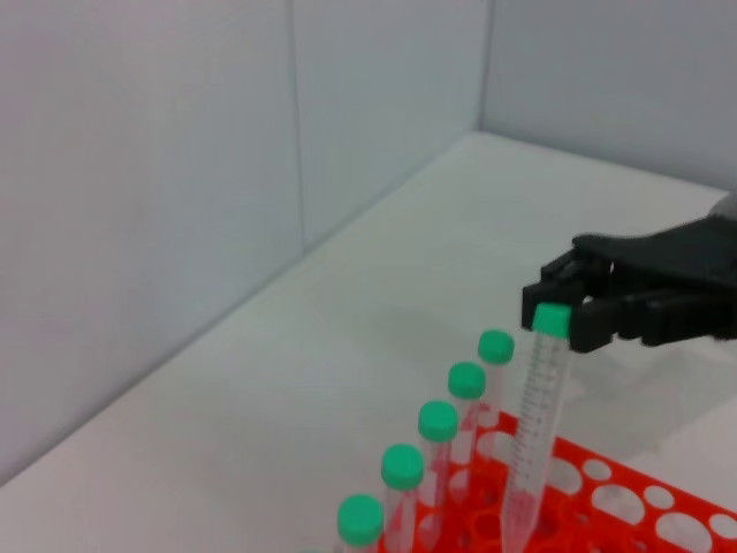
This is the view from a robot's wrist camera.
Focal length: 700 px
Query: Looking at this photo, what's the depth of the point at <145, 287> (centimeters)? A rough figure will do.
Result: about 52 cm
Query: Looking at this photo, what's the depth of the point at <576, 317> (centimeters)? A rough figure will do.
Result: about 32 cm
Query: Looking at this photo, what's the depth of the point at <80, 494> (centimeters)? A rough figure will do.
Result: about 47 cm
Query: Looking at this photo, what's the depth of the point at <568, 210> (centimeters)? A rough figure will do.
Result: about 77 cm
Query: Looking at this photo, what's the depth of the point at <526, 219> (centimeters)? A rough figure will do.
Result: about 76 cm
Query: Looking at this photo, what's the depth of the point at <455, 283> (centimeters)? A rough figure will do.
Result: about 66 cm
